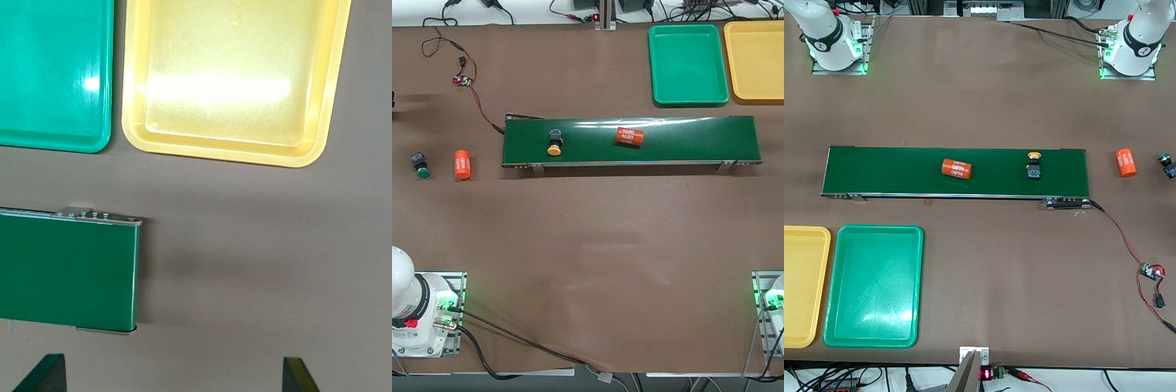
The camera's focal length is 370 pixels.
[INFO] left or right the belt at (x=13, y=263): Left.
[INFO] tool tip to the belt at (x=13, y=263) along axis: 33cm.
